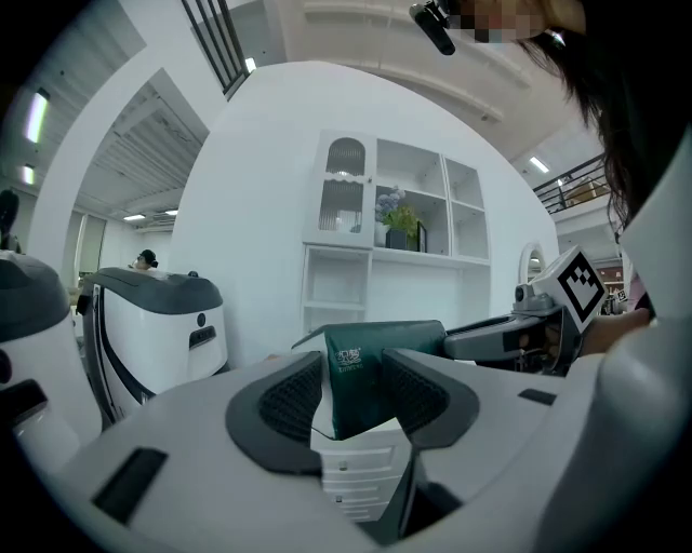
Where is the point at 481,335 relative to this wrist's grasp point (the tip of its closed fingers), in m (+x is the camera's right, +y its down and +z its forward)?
(0.118, 0.005, 0.013)

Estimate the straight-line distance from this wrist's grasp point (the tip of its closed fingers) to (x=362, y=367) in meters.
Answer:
0.02

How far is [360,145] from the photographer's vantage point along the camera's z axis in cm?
71.4

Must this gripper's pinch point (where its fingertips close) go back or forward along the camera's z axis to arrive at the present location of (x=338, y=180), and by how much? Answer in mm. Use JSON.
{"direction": "forward", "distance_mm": 585}

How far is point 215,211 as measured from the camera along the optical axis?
0.91 metres

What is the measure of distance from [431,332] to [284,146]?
1.38 metres

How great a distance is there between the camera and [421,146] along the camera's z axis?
75.8 cm

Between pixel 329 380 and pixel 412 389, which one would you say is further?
pixel 329 380

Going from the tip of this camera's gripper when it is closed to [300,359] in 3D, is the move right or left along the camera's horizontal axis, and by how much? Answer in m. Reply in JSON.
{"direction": "left", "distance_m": 0.034}

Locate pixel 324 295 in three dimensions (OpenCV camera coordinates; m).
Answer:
(-0.128, 0.121, 0.911)

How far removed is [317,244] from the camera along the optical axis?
0.68 m

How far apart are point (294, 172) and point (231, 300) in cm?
91.7

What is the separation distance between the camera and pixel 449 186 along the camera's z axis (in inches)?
29.57

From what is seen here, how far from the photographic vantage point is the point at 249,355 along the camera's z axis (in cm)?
86.0

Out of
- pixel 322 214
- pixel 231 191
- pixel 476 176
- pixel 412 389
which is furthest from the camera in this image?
pixel 231 191

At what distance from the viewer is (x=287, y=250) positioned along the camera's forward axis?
36.19 inches

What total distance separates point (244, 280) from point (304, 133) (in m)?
1.13

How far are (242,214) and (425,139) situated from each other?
4.847ft

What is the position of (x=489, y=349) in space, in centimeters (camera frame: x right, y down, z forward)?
(13.6, 7.2, 11.9)

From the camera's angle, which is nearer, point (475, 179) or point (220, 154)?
point (475, 179)

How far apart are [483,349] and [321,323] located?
0.86 metres

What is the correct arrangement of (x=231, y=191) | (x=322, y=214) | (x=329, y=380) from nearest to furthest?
(x=329, y=380) → (x=322, y=214) → (x=231, y=191)

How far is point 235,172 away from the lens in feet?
3.06

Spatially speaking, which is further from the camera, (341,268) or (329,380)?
(341,268)

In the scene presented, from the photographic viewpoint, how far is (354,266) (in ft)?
3.04

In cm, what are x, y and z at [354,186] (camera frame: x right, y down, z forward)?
(3.0, -40.4, 69.8)

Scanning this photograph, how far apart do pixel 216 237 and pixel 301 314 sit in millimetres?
828
